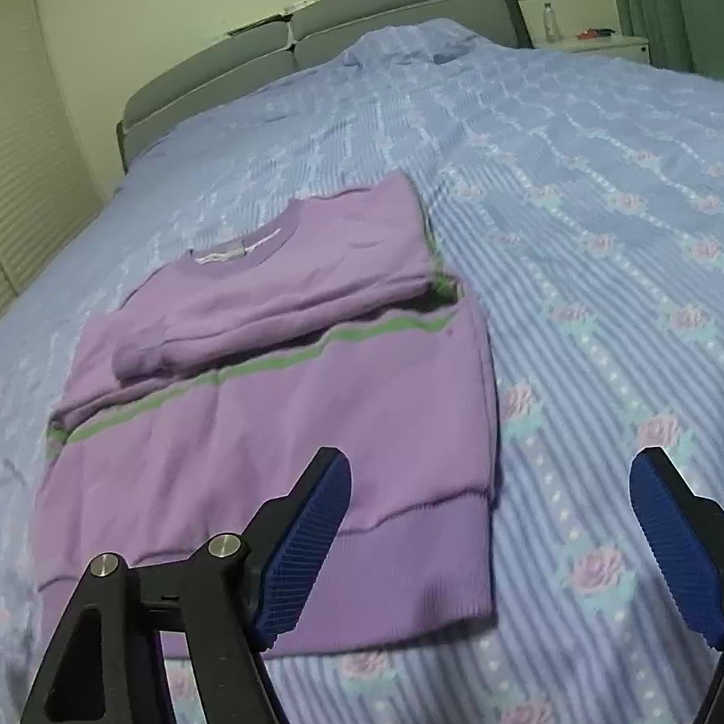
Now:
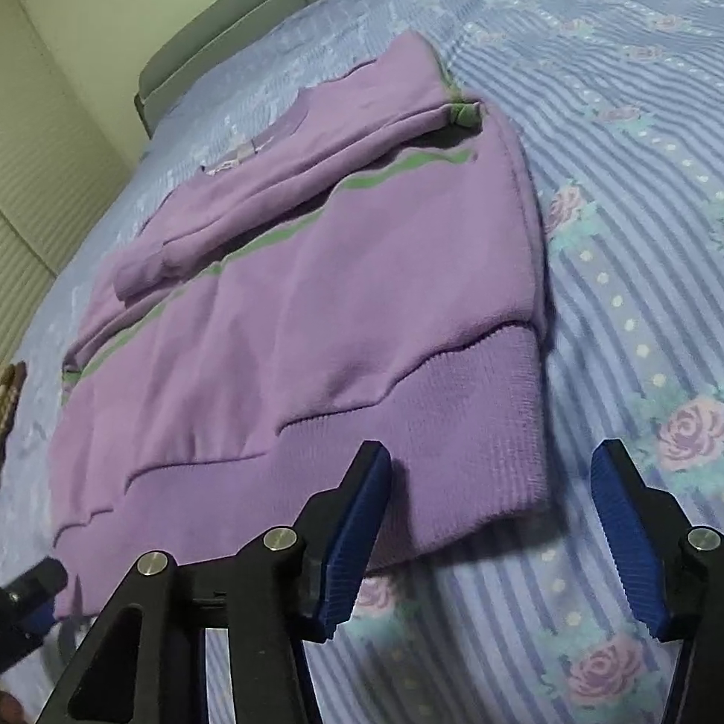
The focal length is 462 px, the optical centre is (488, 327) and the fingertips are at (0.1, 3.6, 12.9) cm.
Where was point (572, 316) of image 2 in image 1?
[515, 488]
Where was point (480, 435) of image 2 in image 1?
[444, 566]
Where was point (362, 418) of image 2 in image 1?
[357, 541]
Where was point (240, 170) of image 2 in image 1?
[239, 285]
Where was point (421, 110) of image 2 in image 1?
[407, 278]
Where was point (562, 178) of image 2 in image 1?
[518, 374]
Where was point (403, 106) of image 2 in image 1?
[391, 267]
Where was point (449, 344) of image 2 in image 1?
[425, 500]
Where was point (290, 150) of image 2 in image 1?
[286, 279]
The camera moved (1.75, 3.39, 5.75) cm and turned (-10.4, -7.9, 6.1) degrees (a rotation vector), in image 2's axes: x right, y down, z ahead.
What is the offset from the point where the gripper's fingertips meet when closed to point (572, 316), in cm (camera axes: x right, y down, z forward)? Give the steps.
Match in image 1: (515, 488)
Lens distortion: too large to triangulate
Depth by eye ≈ 13.5 cm
Right of the camera = (x - centre x) × depth / focal length = (572 - 488) × 13.5 / 462 = 2.5 cm
Down from the camera = (y - centre y) × depth / focal length = (316 - 327) × 13.5 / 462 = -0.3 cm
From the fingertips = (right, down, depth) - fingertips = (2.5, -0.3, 13.5) - (0.1, 3.6, 12.9) = (2.4, -3.9, 0.6) cm
Between the fingers? no
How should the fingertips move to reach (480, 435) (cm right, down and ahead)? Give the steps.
Match in image 1: (444, 566)
Lens distortion: noticeable, but triangulation still works here
Without the rotation = (444, 566) rotated by (10.4, 7.9, -6.1) degrees = (528, 468)
Shift in x = 528 - 480 = 48 px
Pixels from centre = 528 - 488 = 40 px
Depth = (focal length × move right - pixels from centre × move ahead) / shift = (462 × 1.75 - 40 × 5.75) / 48 = (808.5 - 230) / 48 = 578.5 / 48 = 12.1 cm
Right of the camera = (x - centre x) × depth / focal length = (480 - 488) × 12.1 / 462 = -0.2 cm
Down from the camera = (y - centre y) × depth / focal length = (435 - 327) × 12.1 / 462 = 2.8 cm
From the fingertips = (right, down, depth) - fingertips = (-0.2, 2.8, 12.1) - (0.1, 3.6, 12.9) = (-0.3, -0.8, -0.8) cm
Between the fingers? maybe
